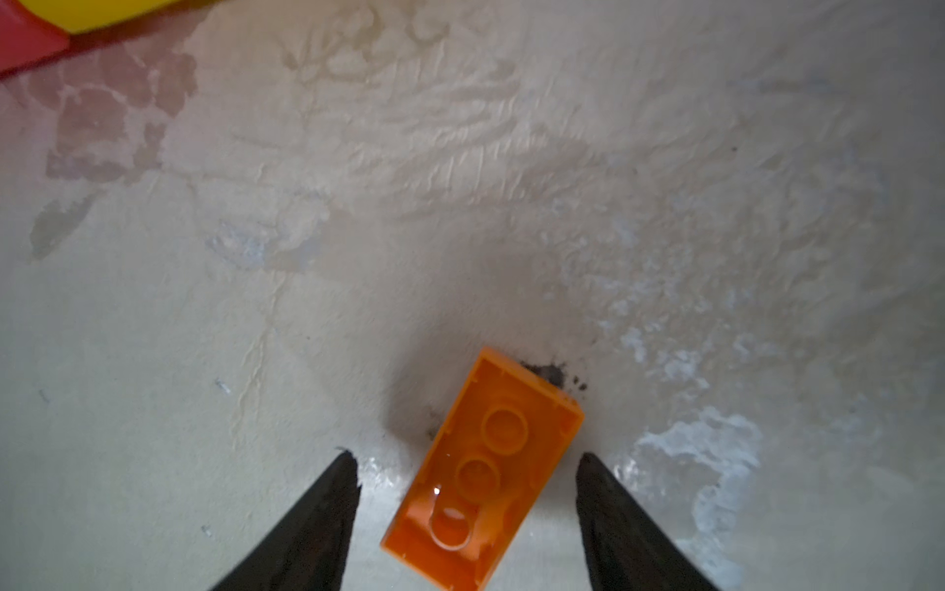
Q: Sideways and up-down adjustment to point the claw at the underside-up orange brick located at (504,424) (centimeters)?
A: right 1.0cm; up 1.4cm
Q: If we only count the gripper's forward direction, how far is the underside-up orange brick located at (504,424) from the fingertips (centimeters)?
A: 0.7cm
